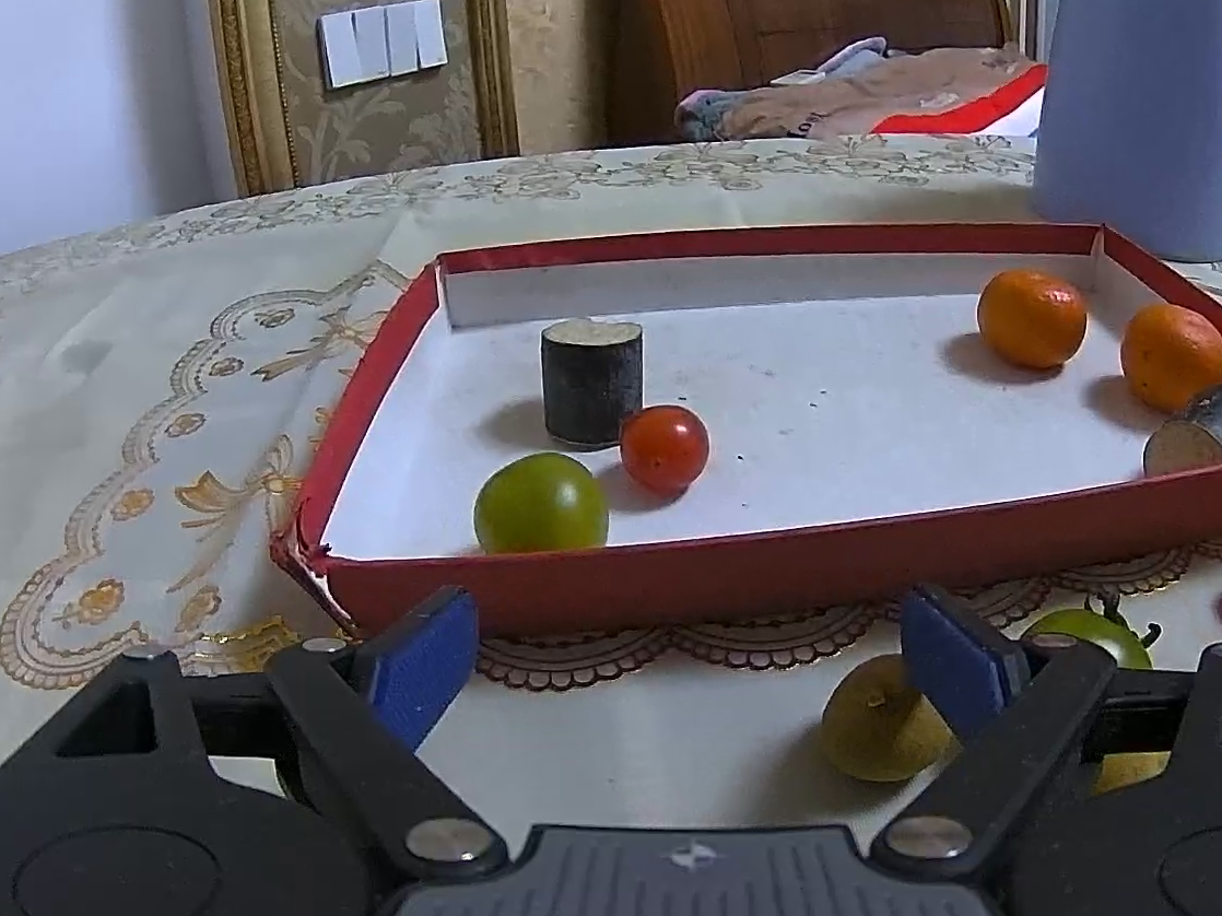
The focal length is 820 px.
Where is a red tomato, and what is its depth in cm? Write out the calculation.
Location: (664, 449)
Edge pixels: (665, 404), (665, 498)
Size in the image = 498 - 404 = 94 px
Physical size: about 2.7 cm
Depth = focal length * physical size / size in the image = 820 * 2.7 / 94 = 23.6 cm
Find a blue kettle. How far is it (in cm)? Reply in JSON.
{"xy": [1159, 81], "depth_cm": 38.9}
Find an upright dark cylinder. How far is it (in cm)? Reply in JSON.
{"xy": [592, 384], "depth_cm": 25.9}
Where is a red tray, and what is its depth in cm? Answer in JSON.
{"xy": [809, 567], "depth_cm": 18.5}
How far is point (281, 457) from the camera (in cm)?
25.3
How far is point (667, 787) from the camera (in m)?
0.158
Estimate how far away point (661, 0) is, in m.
1.127
